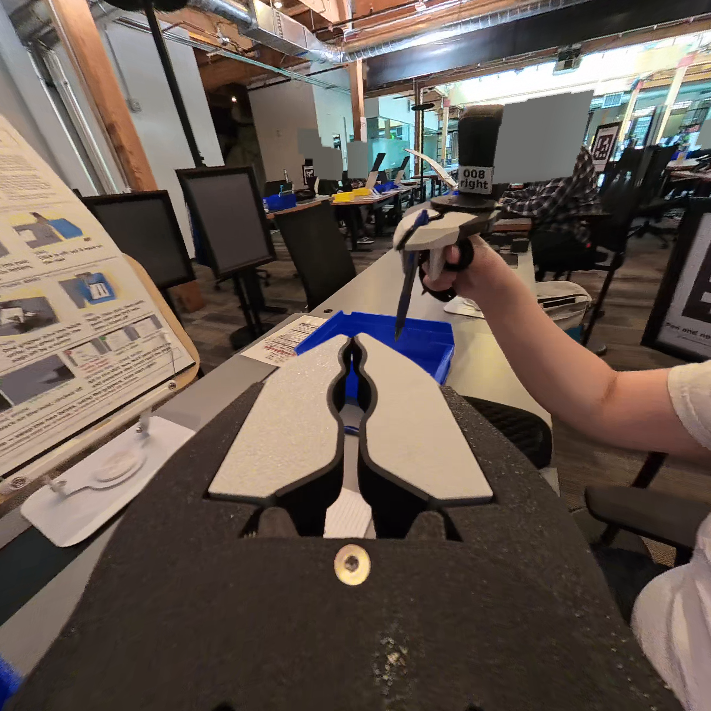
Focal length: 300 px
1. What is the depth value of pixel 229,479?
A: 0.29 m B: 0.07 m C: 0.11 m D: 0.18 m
B: 0.07 m
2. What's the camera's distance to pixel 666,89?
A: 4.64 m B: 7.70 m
A: 4.64 m
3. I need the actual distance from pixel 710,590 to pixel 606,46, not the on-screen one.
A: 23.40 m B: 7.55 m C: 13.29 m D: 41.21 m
B: 7.55 m
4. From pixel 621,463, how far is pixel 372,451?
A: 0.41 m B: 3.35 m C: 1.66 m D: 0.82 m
C: 1.66 m
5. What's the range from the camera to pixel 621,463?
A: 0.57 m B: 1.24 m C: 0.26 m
B: 1.24 m
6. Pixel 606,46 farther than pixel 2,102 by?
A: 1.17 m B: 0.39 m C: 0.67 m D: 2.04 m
D: 2.04 m
